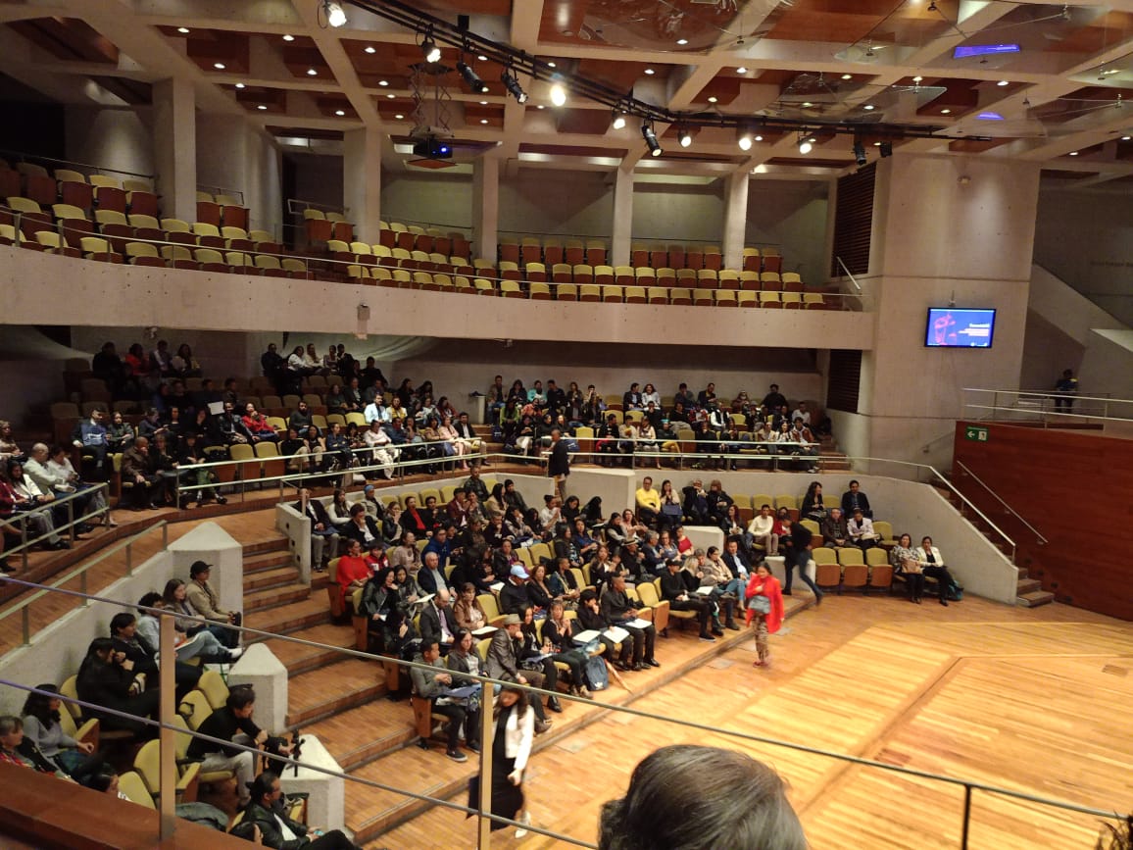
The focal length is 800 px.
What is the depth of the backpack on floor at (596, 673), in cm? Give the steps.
Edge pixels: (596, 655), (596, 690)
Actual size ≈ 34.8 cm
Size in the image = 690 − 655 = 35 px
Distance = focal length × actual size / size in the image = 800 × 34.8 / 35 = 795.4 cm
